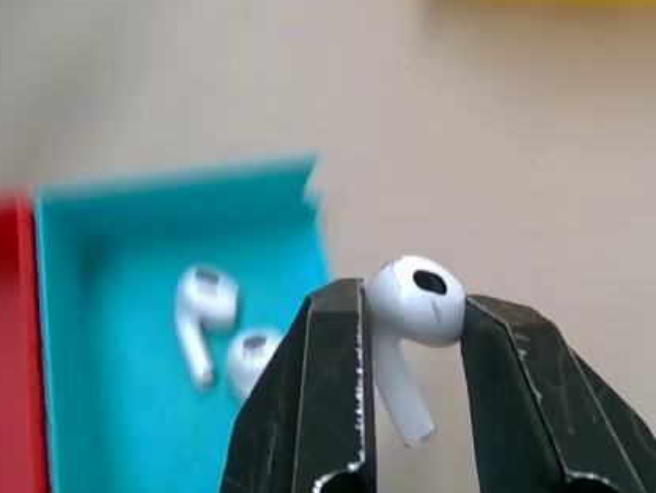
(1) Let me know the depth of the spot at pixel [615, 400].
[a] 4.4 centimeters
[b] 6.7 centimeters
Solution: [b]
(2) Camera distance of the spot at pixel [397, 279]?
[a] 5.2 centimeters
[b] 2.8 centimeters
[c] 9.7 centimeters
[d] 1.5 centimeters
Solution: [c]
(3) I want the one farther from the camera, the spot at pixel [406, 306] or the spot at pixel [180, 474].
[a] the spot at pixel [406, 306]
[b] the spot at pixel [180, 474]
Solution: [b]
